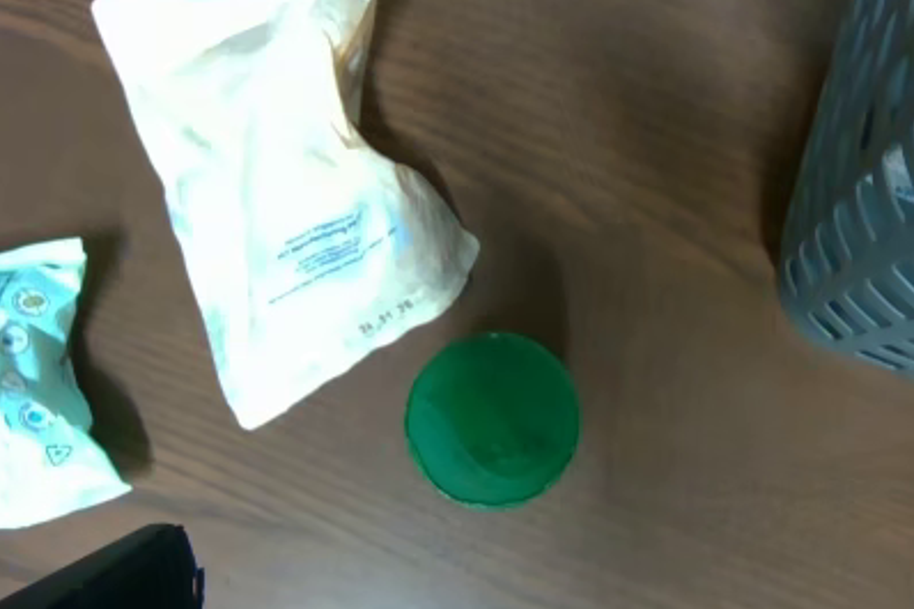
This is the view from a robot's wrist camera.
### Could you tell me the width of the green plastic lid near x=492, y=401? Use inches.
2.5 inches, roughly.

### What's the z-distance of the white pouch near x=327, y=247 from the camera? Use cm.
32.9 centimeters from the camera.

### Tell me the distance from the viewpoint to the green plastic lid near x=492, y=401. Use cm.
Close to 27.7 centimeters.

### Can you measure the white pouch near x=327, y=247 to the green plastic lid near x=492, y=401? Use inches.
They're about 4.4 inches apart.

